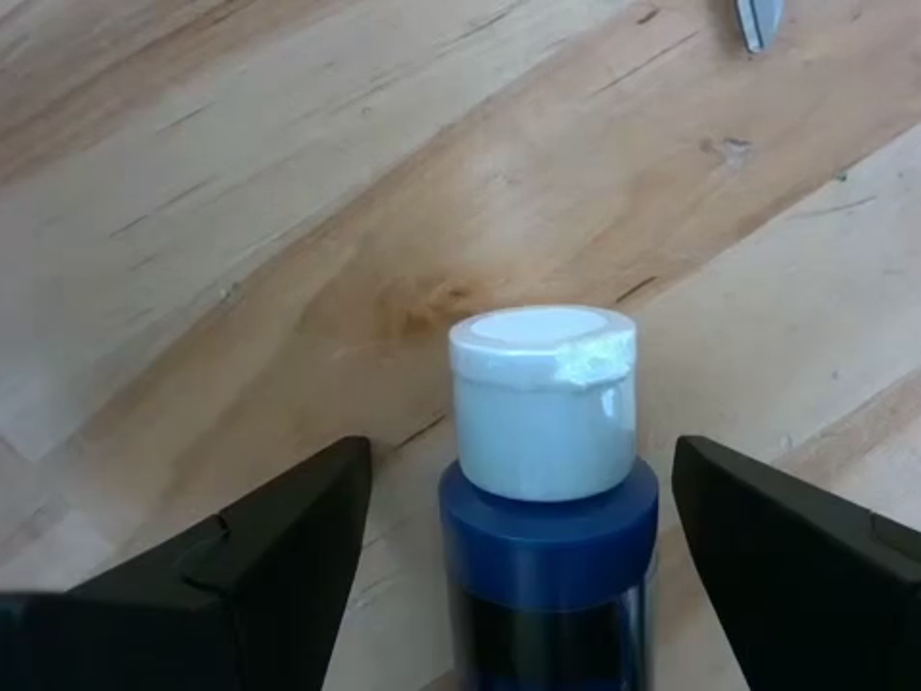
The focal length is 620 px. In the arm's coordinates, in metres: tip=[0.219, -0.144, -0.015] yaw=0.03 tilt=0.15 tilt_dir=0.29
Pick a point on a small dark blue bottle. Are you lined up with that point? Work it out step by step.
Small dark blue bottle: pixel (543, 503)
Spot straight below the gripper: (525, 460)
Error right in the image ≈ -0.002 m
Error up in the image ≈ 0.004 m
Image right, in the arm's axes = (cos(yaw), sin(yaw)) = (cos(0.03), sin(0.03)) = (1.000, 0.030)
Image up, in the arm's axes = (-sin(yaw), cos(yaw)) = (-0.030, 1.000)
Move = error right × image right + error up × image up = -0.002 × (1.000, 0.030) + 0.004 × (-0.030, 1.000) = (-0.002, 0.004) m
Target = tip + move = (0.219, -0.144) + (-0.002, 0.004) = (0.217, -0.140) m
Length of the move = √((-0.002)² + 0.004²) = 0.004 m
Lined up (within 0.02 m)? 0.004 < 0.02, so yes
